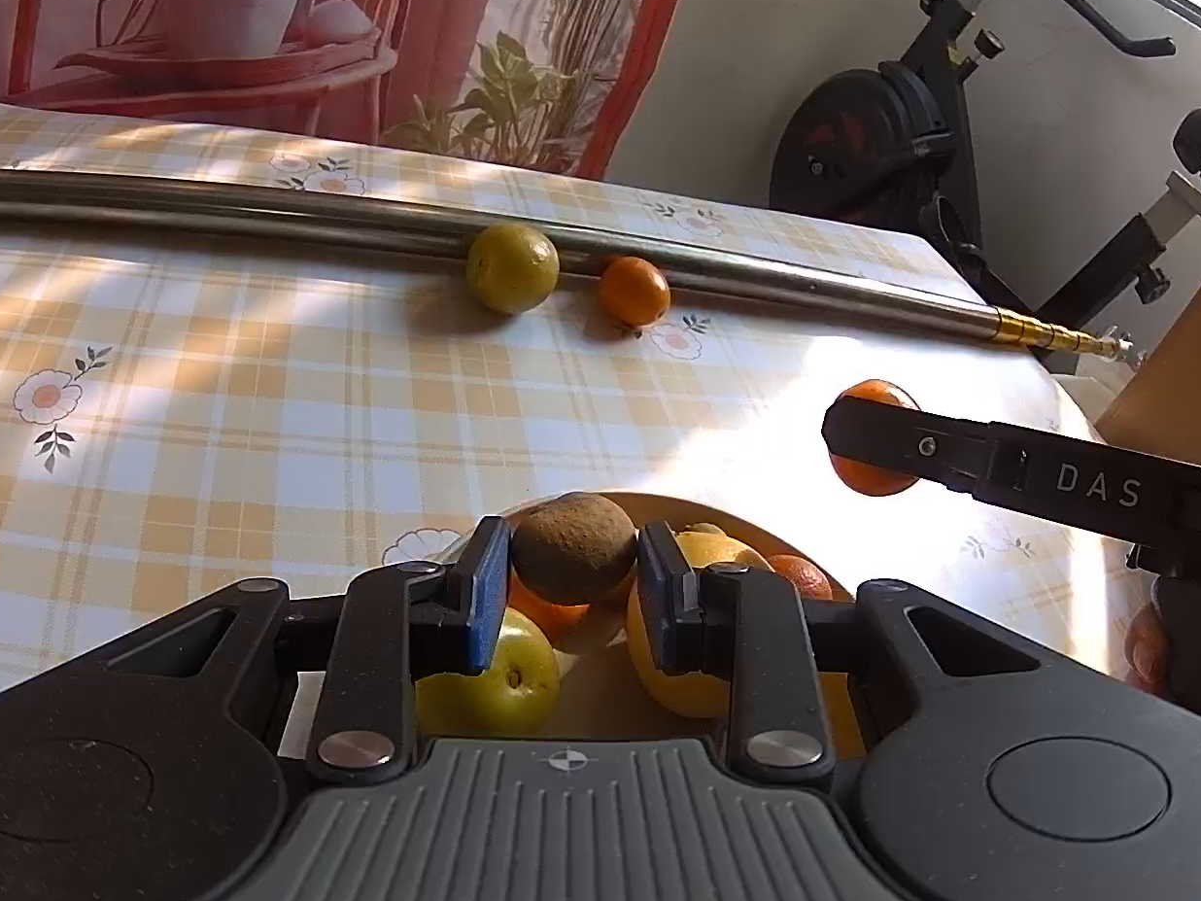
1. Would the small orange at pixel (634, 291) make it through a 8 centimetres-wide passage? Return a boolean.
True
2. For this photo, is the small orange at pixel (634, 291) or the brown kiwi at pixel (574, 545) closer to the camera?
brown kiwi
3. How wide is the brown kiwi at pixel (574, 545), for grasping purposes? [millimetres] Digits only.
24
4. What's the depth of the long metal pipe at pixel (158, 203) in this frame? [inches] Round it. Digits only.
13
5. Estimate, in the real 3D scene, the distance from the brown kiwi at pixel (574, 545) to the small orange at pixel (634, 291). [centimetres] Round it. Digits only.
27
